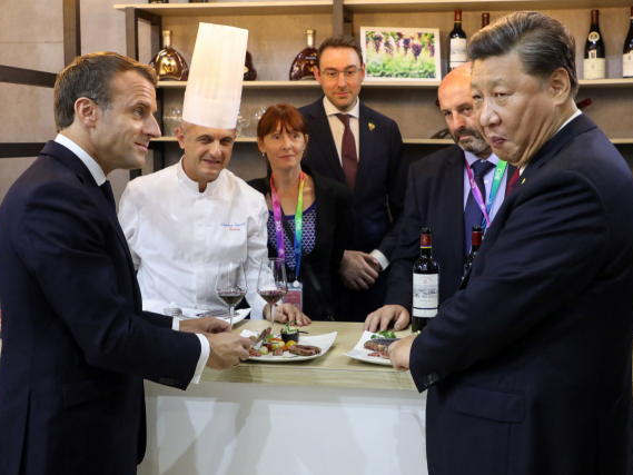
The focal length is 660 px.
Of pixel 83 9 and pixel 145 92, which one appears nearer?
pixel 145 92

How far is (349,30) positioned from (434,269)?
8.81ft

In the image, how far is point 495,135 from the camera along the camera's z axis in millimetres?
1286

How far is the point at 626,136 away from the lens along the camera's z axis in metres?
4.12

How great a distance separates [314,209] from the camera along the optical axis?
2866 mm

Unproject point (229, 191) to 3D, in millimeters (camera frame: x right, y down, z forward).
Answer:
(-340, -179, 2583)

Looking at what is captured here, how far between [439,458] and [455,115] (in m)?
1.36

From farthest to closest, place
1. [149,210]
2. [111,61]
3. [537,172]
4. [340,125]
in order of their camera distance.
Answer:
[340,125] > [149,210] > [111,61] > [537,172]

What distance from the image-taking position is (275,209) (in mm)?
2779

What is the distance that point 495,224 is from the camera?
1246mm

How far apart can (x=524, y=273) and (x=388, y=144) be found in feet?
7.70

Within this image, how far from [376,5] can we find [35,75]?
2377 mm

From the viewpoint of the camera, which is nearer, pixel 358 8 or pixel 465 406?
pixel 465 406

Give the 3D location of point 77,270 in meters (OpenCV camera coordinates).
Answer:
(-0.47, 0.07, 1.30)

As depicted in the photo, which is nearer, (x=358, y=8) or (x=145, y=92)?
(x=145, y=92)

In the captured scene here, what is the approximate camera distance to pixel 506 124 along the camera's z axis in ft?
4.13

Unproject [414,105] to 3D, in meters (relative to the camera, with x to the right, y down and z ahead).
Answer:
(0.64, -0.87, 4.29)

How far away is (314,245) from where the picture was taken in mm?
2846

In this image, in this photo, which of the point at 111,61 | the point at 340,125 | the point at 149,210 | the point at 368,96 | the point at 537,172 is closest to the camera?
the point at 537,172

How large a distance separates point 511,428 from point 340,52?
8.05 feet

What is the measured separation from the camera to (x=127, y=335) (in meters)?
1.36

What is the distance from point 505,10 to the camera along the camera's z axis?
4.02m

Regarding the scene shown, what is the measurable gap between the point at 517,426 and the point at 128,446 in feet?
2.84
